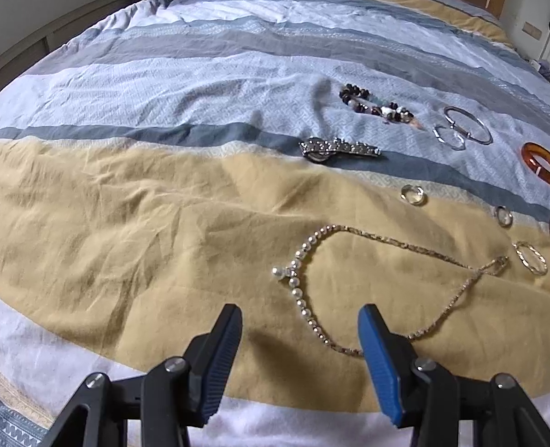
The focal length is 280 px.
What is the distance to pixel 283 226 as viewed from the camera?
0.168 meters

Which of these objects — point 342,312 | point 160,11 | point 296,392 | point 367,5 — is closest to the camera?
point 296,392

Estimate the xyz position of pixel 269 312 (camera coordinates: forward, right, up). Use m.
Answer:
(0.138, -0.003, -0.045)

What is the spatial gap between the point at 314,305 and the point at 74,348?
0.145 m

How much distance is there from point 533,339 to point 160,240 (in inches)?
9.81

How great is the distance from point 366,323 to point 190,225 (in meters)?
0.114

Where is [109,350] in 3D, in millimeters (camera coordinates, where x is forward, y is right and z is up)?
(127, -95, -69)

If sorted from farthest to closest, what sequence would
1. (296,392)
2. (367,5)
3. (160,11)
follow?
1. (367,5)
2. (160,11)
3. (296,392)

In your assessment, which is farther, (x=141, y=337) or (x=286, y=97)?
(x=286, y=97)

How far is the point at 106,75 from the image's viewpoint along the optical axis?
0.332m

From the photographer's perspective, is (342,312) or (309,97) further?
(309,97)

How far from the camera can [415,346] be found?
122 mm

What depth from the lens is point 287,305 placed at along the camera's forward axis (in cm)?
14.1

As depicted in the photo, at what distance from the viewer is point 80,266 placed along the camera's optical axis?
0.155 metres

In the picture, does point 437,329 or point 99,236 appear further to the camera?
point 99,236

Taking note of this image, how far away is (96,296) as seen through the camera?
0.144 metres

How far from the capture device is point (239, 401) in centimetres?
11.2

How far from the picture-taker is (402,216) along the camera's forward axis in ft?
0.553

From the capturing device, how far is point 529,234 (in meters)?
0.174

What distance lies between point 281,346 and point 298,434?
0.045 meters

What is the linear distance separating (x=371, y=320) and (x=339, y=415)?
55mm

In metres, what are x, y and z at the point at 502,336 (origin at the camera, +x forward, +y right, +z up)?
(0.117, 0.133, -0.066)

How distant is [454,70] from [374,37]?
170 millimetres
